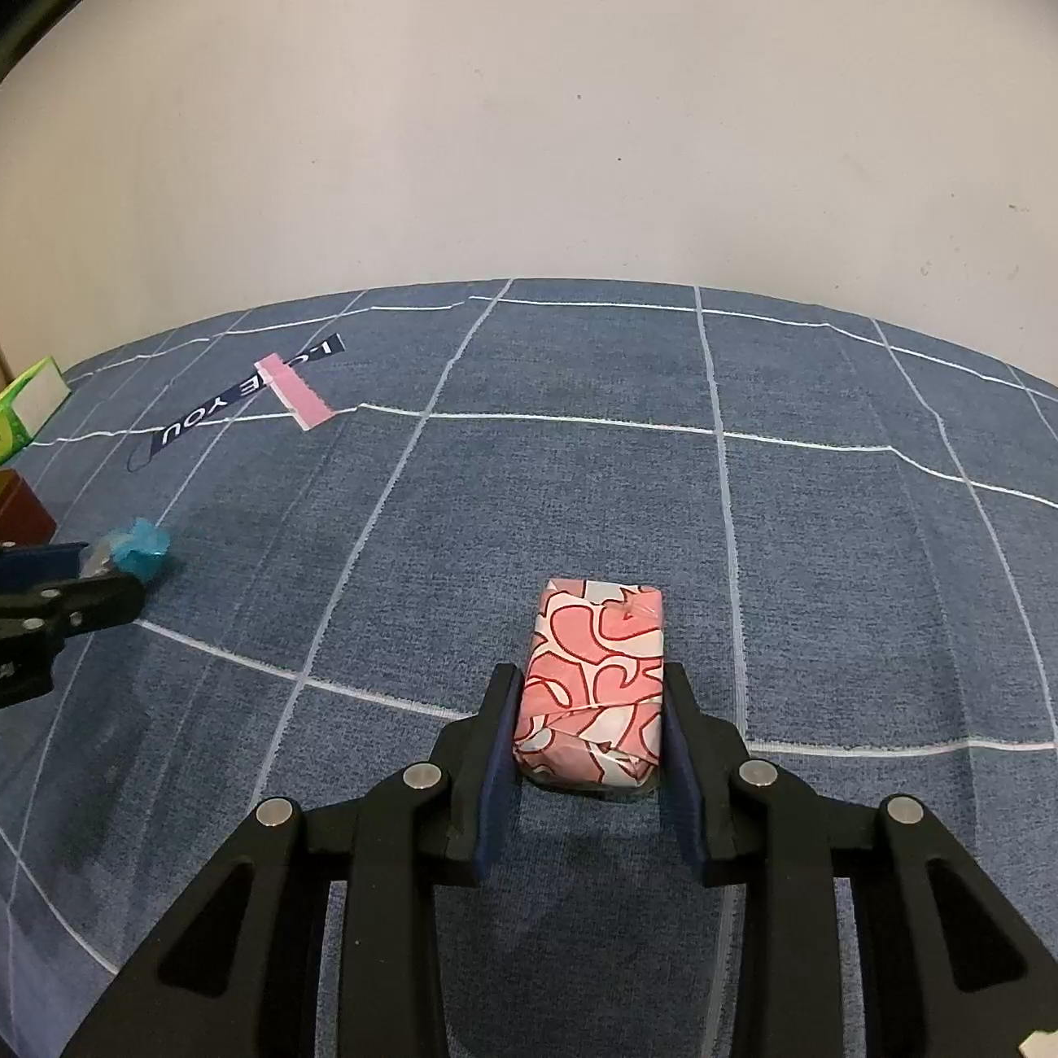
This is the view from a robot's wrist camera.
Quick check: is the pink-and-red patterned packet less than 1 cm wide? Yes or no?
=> No.
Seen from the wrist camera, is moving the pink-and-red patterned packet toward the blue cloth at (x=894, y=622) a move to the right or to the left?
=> Right.
